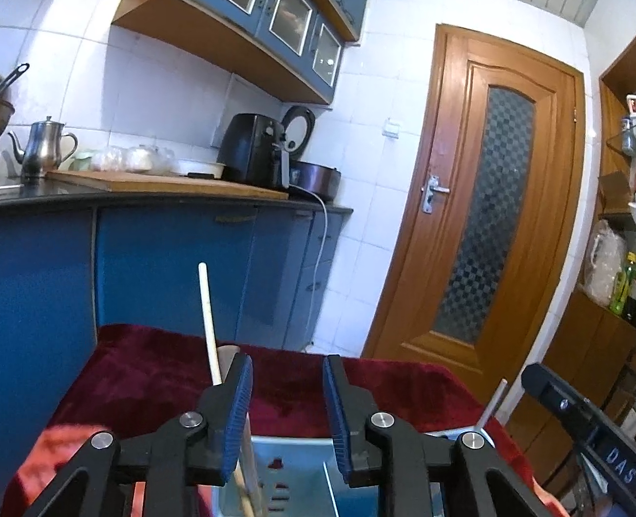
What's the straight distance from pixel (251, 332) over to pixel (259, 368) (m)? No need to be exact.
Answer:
0.63 meters
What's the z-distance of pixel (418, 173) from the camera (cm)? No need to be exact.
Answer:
135 centimeters
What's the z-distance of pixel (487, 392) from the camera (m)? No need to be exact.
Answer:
1.31 meters
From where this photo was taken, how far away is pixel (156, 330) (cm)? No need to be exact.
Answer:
39 centimeters
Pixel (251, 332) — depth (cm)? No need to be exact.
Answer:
99 centimeters
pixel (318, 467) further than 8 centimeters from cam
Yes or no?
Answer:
yes
